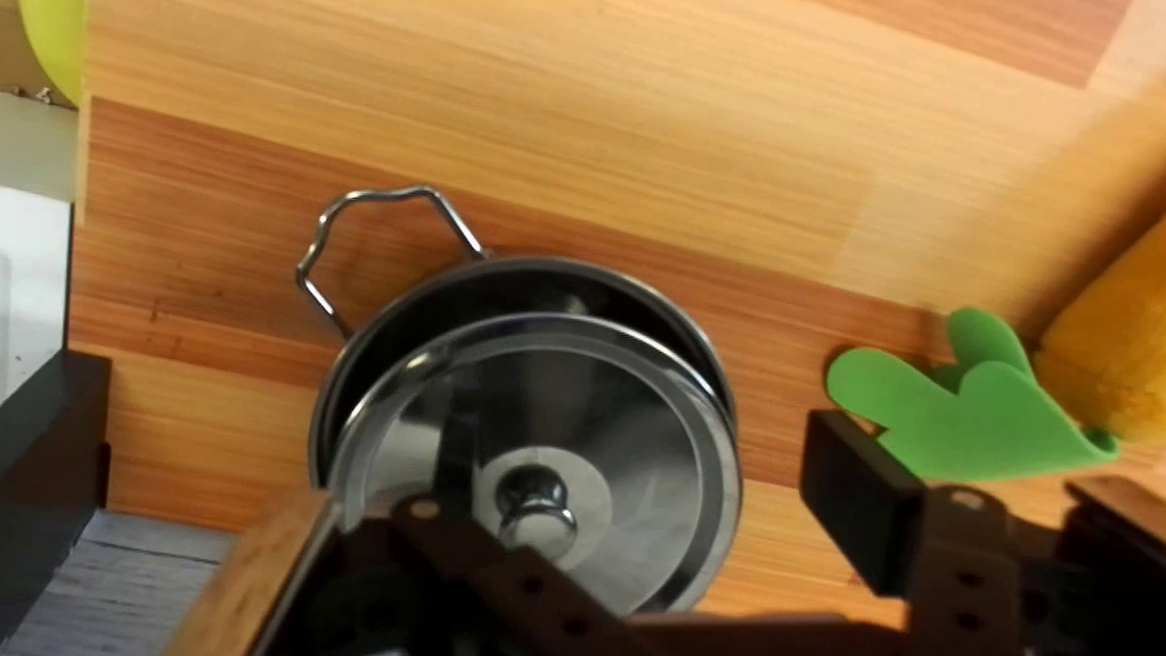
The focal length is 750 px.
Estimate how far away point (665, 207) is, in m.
0.179
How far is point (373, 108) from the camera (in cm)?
16.5
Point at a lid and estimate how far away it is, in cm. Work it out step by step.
Location: (542, 414)
Edge pixels: (370, 390), (738, 506)
Span in the image = √((738 - 370)² + (506 - 390)²) = 386 px
True span ≈ 8.7 cm
Distance = focal length · true span / span in the image = 750 · 8.7 / 386 = 16.9 cm
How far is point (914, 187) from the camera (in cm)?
18.1
